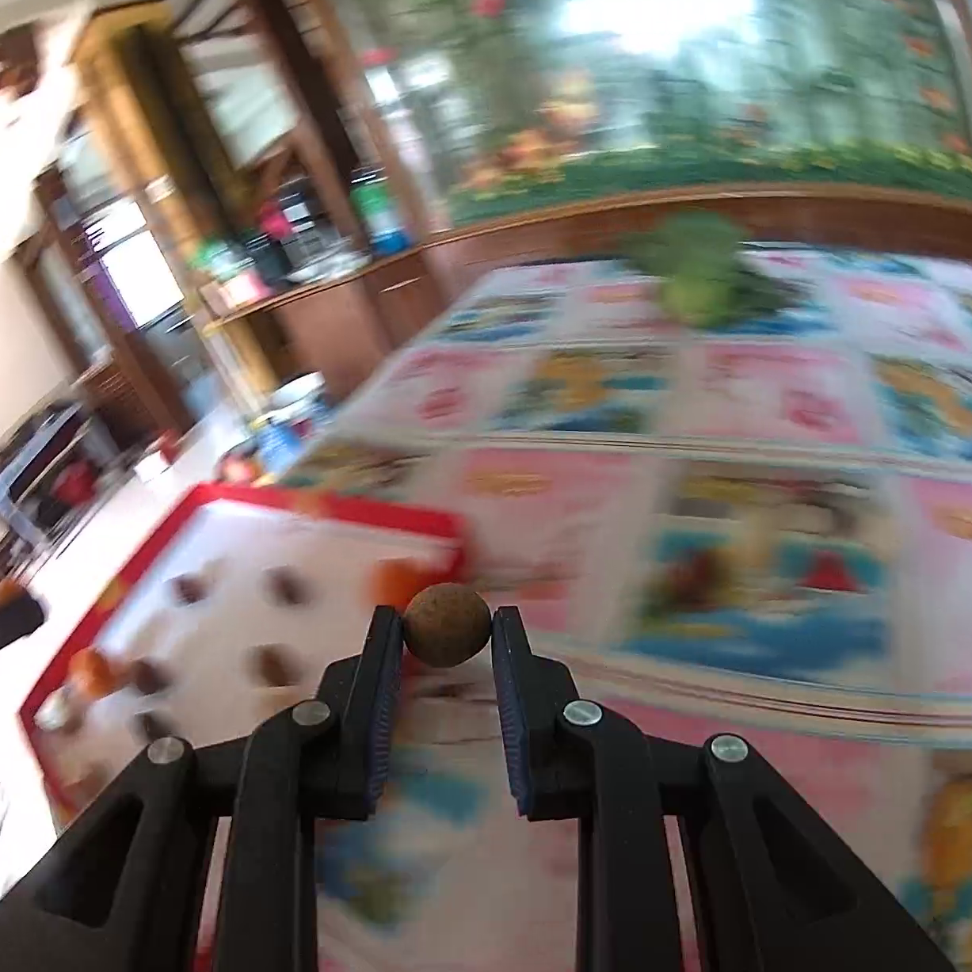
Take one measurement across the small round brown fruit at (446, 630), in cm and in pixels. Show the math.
Physical size ≈ 2.2 cm
Edge pixels: (446, 583), (446, 668)
Size in pixels = 668 − 583 = 85 px
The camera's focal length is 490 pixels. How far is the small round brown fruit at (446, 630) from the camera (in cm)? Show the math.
Distance = focal length × physical size / size in pixels = 490 × 2.2 / 85 = 12.7 cm
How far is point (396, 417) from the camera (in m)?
0.423
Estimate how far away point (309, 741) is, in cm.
7.1
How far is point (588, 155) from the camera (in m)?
1.031
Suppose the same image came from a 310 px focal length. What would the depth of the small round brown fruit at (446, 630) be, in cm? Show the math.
Distance = focal length × physical size / size in pixels = 310 × 2.2 / 85 = 8.0 cm
